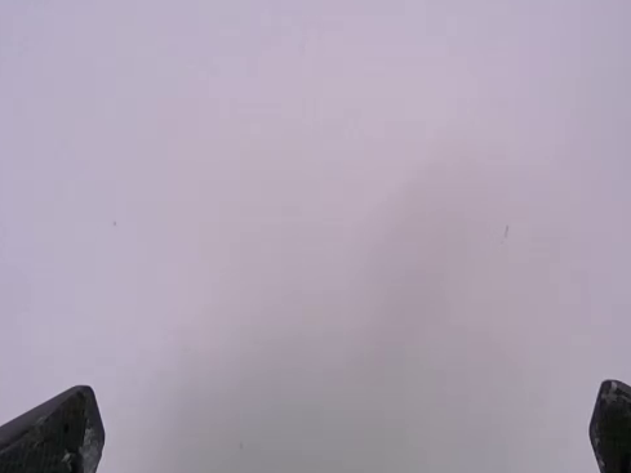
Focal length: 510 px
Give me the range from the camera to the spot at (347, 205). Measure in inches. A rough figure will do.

8

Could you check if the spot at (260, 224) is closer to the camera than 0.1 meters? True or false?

False

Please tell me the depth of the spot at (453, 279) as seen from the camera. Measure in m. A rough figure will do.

0.21

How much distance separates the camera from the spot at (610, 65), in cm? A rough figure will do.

24

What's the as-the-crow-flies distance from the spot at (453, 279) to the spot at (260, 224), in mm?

83

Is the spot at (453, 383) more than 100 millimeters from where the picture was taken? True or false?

True

